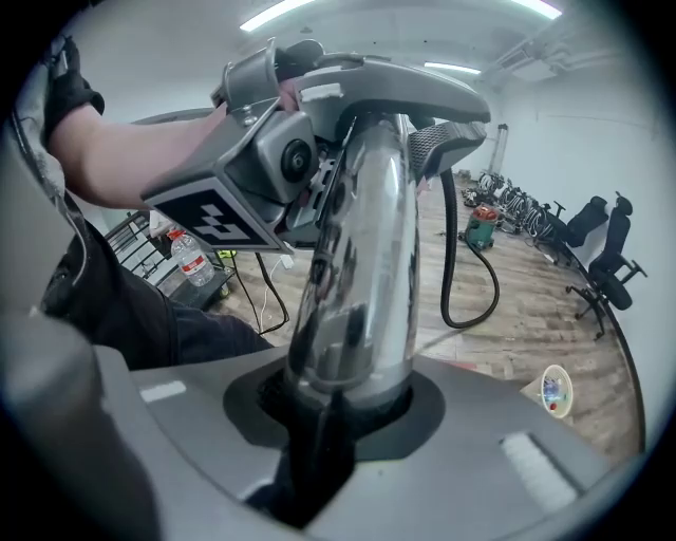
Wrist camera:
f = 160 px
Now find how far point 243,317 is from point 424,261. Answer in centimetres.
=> around 159.3 centimetres
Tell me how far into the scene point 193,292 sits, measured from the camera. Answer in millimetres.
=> around 1102 millimetres
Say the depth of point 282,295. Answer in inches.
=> around 48.6 inches
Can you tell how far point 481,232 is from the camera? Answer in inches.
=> around 51.2 inches
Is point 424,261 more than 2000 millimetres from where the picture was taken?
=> no
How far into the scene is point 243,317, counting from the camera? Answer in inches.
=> around 43.3 inches
